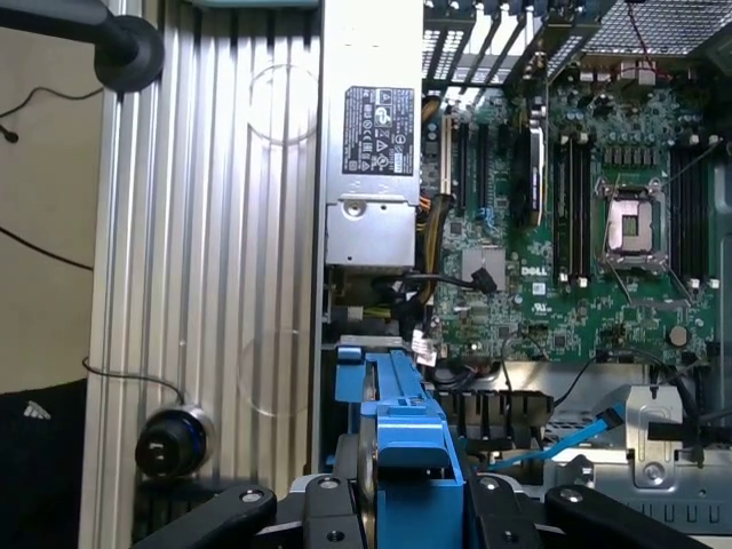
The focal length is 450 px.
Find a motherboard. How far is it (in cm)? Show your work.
Pixel: (598, 254)
Opposite edges: (567, 81), (573, 360)
Size in the image = sqrt((573 - 567)^2 + (360 - 81)^2) = 279 px
Real size: about 29.4 cm
Depth = focal length * real size / size in the image = 450 * 29.4 / 279 = 47.4 cm
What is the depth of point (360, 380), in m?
0.325
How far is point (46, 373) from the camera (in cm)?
127.2
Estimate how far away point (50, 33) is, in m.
0.416
